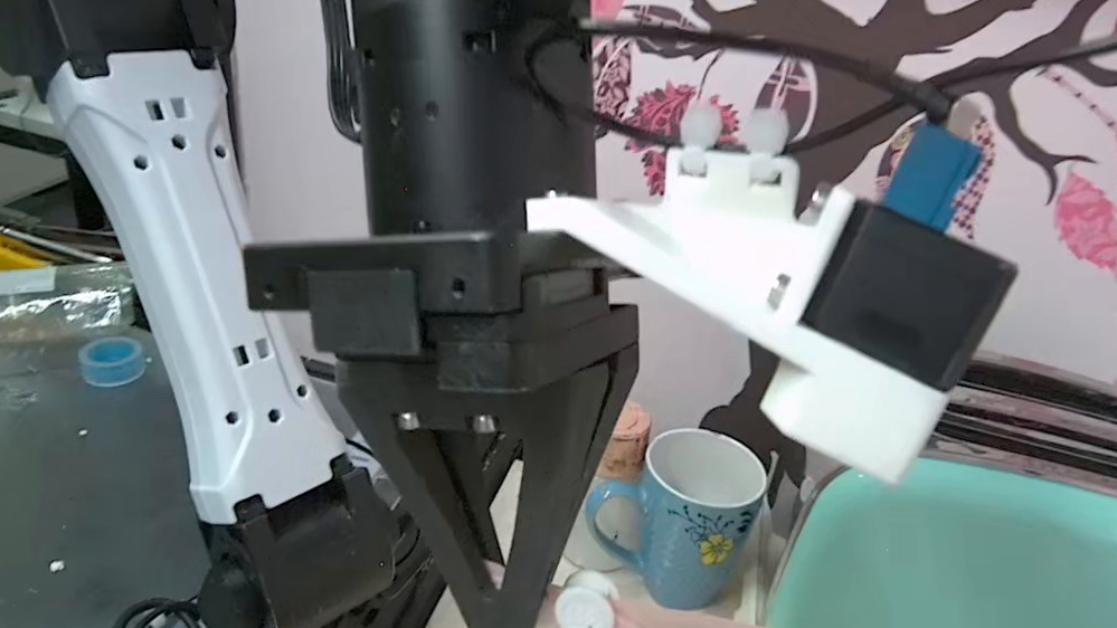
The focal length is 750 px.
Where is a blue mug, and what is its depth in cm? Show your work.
Pixel: (697, 460)
Endpoints: (632, 566), (750, 450)
Span in pixels = √((750 - 632)² + (566 - 450)²) = 165 px
Physical span ≈ 11.3 cm
Depth = focal length × physical span / span in pixels = 750 × 11.3 / 165 = 51.4 cm
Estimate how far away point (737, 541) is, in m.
0.50
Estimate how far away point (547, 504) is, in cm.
18.4
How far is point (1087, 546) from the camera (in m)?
0.38
